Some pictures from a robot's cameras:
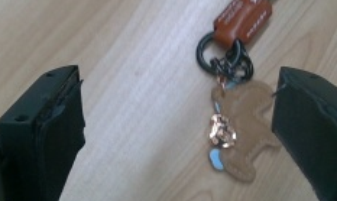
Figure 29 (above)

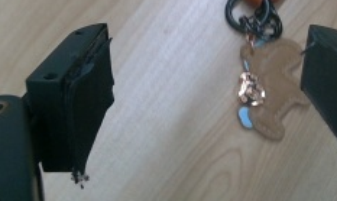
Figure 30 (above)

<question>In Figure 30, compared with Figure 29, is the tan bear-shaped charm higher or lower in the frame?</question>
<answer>higher</answer>
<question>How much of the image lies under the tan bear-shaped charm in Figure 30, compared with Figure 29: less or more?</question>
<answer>more</answer>
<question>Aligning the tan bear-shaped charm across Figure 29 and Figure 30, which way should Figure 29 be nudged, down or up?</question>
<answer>up</answer>
